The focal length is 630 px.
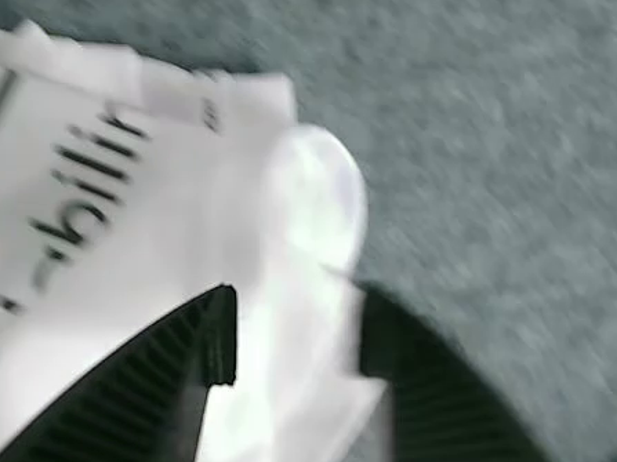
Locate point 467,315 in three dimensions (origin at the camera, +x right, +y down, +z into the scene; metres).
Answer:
(0.052, 0.027, 0.209)

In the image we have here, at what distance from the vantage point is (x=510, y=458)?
8.6 centimetres

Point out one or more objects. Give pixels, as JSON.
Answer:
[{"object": "white shirt", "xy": [71, 208]}]

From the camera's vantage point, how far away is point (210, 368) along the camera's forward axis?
115 millimetres

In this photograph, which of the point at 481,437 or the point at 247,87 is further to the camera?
the point at 247,87

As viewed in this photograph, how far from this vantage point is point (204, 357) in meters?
0.112

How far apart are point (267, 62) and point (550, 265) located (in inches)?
4.48

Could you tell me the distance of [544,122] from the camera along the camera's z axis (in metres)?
0.205

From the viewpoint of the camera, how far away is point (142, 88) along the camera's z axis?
0.179 meters

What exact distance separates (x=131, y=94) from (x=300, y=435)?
111mm

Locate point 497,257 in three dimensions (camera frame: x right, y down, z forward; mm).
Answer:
(62, 8, 208)

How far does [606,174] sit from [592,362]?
0.204ft

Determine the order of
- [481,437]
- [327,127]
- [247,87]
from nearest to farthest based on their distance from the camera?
[481,437] → [247,87] → [327,127]

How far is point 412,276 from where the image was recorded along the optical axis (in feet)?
0.676

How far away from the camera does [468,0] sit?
0.656 ft

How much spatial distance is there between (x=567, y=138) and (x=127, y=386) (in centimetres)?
16.6

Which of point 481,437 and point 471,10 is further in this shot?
point 471,10

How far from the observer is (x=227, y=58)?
0.195m
